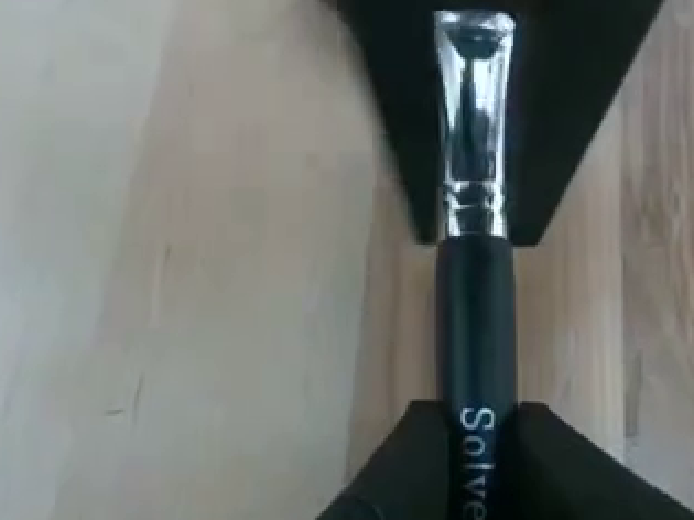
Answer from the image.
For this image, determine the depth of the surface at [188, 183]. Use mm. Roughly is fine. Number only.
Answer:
119
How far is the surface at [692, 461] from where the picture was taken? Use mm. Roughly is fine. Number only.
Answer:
96
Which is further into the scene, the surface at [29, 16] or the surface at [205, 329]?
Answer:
surface at [29, 16]
